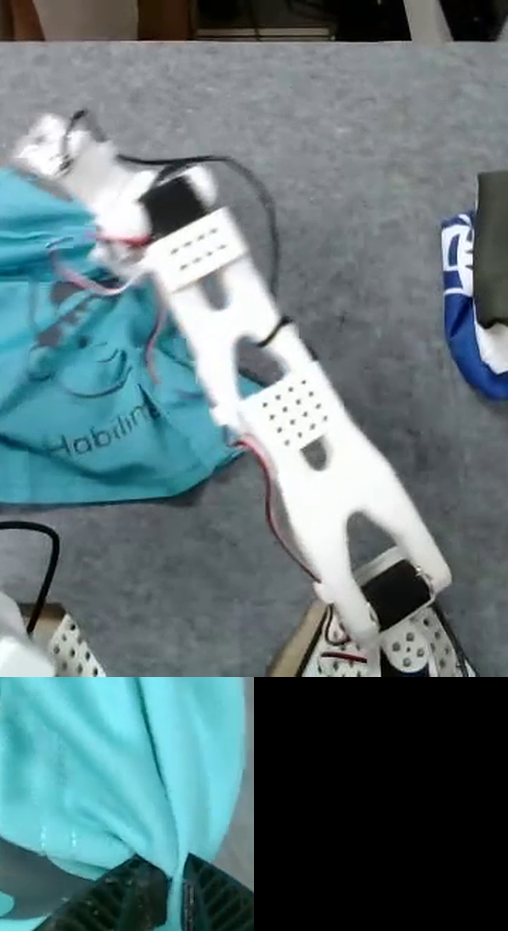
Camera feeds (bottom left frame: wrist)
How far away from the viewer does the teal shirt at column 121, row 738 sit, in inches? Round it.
I'd say 6 in.
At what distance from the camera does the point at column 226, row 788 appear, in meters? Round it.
That's 0.15 m.
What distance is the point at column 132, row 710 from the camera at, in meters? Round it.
0.14 m, roughly.
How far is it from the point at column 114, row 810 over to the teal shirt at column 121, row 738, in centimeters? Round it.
Estimated: 2 cm.
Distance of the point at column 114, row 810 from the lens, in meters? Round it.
Roughly 0.15 m.
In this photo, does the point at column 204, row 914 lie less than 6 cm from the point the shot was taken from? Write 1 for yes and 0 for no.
0
